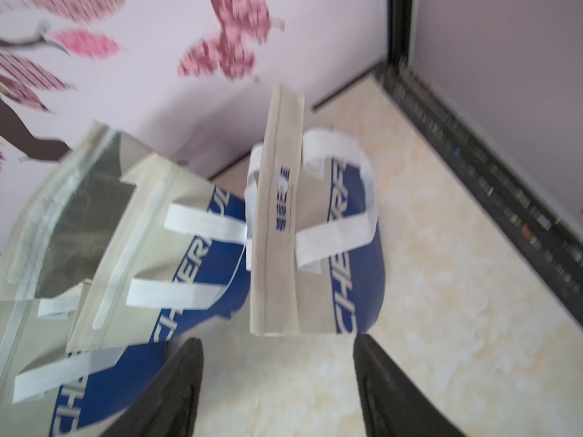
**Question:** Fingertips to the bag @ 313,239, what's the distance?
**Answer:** 0.124 metres.

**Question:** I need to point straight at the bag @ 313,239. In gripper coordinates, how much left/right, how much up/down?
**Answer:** 0.030 metres right, then 0.028 metres down.

